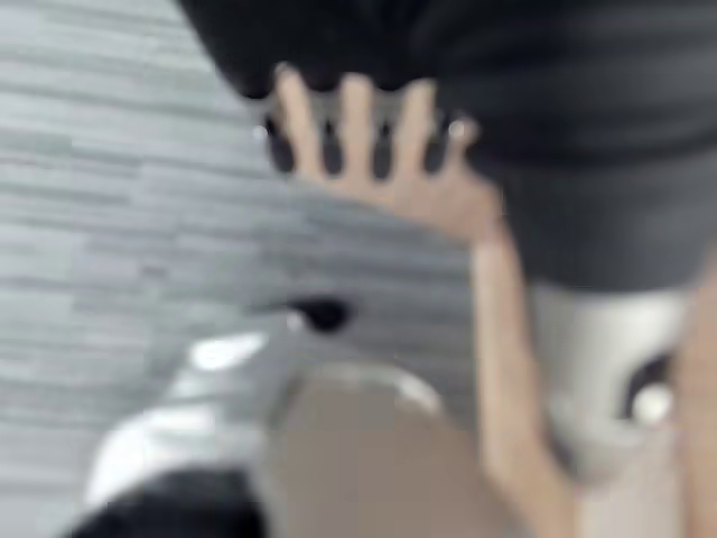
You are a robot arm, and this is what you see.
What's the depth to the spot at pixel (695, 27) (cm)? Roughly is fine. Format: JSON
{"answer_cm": 7}
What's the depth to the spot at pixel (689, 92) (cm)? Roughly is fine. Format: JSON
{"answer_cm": 8}
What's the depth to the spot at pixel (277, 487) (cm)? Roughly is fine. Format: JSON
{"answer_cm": 15}
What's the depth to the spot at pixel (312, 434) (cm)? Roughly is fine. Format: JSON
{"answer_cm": 19}
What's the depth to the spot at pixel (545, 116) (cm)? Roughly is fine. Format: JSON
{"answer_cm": 10}
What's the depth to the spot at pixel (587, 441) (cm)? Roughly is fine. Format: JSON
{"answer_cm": 18}
